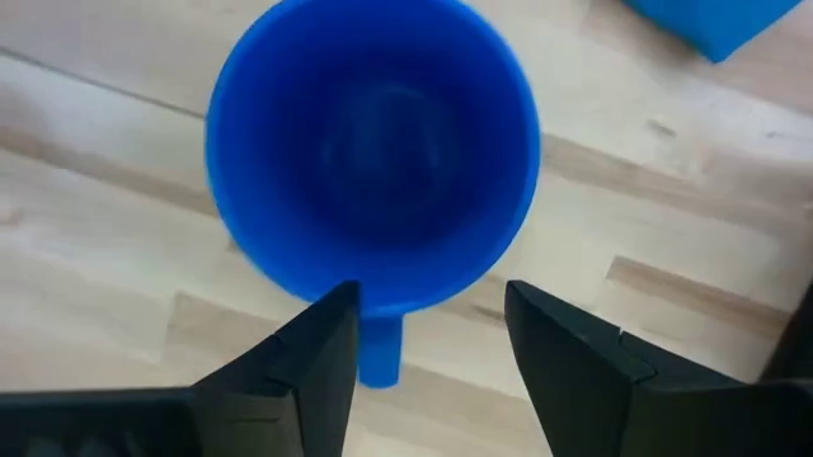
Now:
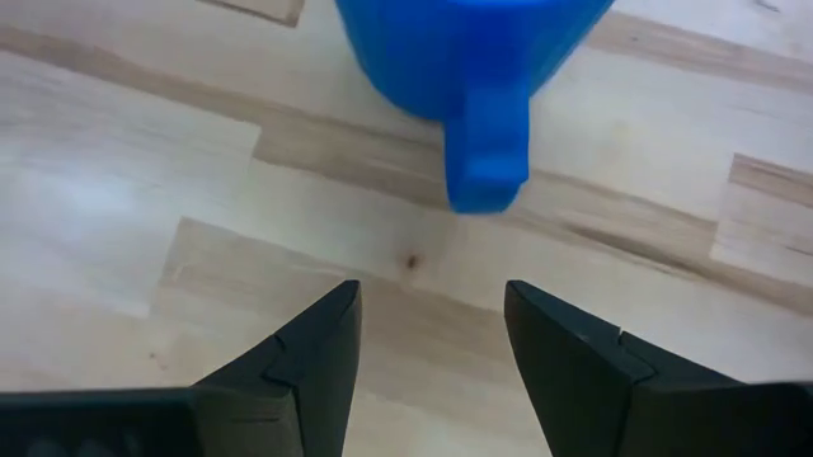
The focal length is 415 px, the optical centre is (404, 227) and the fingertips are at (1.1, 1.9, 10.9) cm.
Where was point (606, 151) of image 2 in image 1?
[515, 251]
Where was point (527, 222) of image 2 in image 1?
[448, 308]
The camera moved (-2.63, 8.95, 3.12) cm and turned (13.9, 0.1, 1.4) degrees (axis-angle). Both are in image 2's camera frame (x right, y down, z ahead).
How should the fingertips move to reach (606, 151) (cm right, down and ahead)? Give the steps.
Match in image 1: (515, 251)
Lens distortion: small
Without the rotation = (515, 251) rotated by (-13.9, -0.1, -1.4) degrees = (521, 353)
Shift in y = 353 - 151 = 202 px
Pixels from centre = 353 - 227 = 126 px
Depth = (focal length · move down - pixels from centre · move ahead) / shift = (415 · 8.95 - 126 · 3.12) / 202 = (3714.25 - 393.12) / 202 = 3321.13 / 202 = 16.4 cm
Right of the camera = (x - centre x) · depth / focal length = (606 - 404) · 16.4 / 415 = 8.0 cm
Down from the camera = (y - centre y) · depth / focal length = (151 - 227) · 16.4 / 415 = -3.0 cm
Offset = (right, down, depth) - fingertips = (8.0, -3.0, 16.4) - (1.1, 1.9, 10.9) = (6.9, -4.9, 5.5) cm
Between the fingers? no
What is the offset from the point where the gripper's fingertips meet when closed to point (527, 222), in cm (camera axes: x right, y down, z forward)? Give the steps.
Match in image 1: (448, 308)
Lens distortion: small
Without the rotation = (448, 308) rotated by (-13.9, -0.1, -1.4) degrees = (454, 419)
Shift in y = 419 - 222 = 197 px
Pixels from centre = 419 - 227 = 192 px
Depth = (focal length · move down - pixels from centre · move ahead) / shift = (415 · 8.95 - 192 · 3.12) / 197 = (3714.25 - 599.04) / 197 = 3115.21 / 197 = 15.8 cm
Right of the camera = (x - centre x) · depth / focal length = (527 - 404) · 15.8 / 415 = 4.7 cm
Down from the camera = (y - centre y) · depth / focal length = (222 - 227) · 15.8 / 415 = -0.2 cm
Offset = (right, down, depth) - fingertips = (4.7, -0.2, 15.8) - (1.1, 1.9, 10.9) = (3.6, -2.1, 4.9) cm
Between the fingers? no
